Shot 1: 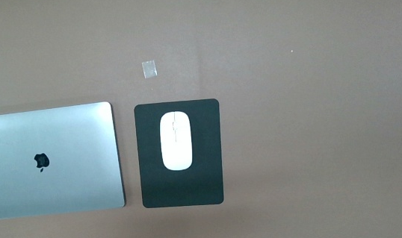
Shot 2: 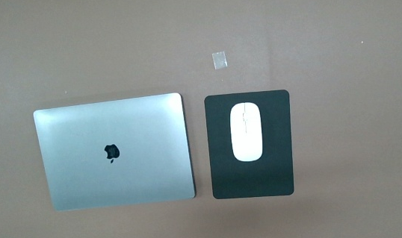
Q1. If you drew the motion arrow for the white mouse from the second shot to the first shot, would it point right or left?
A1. Left.

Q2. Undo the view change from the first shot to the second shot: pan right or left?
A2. Right.

